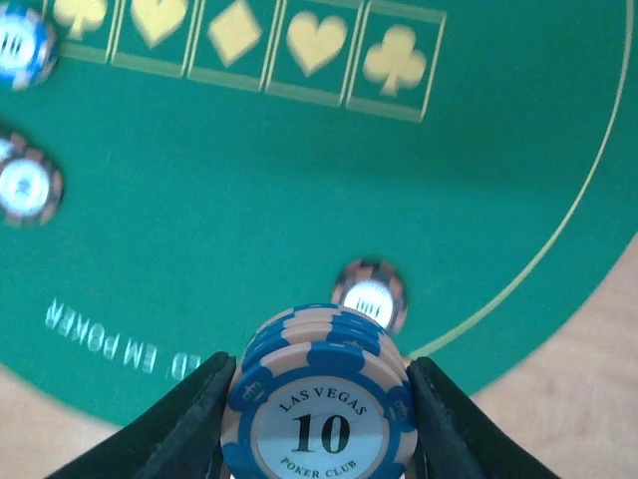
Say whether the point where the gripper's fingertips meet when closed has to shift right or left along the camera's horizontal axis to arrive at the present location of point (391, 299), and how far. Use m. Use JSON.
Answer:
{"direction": "right", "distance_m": 0.037}

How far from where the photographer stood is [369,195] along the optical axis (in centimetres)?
21.7

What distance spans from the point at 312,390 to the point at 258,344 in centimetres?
1.5

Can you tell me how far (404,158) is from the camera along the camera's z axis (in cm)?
21.5

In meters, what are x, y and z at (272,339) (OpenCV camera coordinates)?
(-0.010, 0.021, 0.080)

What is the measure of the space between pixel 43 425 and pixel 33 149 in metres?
0.166

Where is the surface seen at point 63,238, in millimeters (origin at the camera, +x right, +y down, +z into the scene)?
(-150, 0, 227)

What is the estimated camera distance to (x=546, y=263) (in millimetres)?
214

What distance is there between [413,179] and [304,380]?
0.534 ft

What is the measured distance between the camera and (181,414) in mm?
61

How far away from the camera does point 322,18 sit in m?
0.213

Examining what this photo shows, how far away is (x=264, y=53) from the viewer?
0.708ft

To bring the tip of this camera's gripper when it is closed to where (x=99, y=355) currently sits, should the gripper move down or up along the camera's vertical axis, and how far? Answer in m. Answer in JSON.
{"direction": "down", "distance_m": 0.035}

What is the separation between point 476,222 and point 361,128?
82mm

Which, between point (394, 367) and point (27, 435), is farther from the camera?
point (27, 435)

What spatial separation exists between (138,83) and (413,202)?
0.169 meters

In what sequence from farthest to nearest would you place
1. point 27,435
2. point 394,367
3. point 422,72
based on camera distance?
point 27,435, point 422,72, point 394,367

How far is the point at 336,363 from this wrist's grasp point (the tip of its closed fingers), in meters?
0.024

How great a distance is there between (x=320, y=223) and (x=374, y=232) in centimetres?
3.0

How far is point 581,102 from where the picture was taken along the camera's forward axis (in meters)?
0.209

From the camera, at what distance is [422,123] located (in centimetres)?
21.4

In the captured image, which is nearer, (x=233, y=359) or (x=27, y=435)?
(x=233, y=359)

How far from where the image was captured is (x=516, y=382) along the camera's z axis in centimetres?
22.0

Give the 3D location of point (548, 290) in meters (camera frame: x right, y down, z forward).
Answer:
(0.127, 0.029, 0.215)

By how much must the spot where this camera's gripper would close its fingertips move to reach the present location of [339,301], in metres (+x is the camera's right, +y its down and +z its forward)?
(0.010, 0.000, 0.116)

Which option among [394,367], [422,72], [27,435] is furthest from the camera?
[27,435]
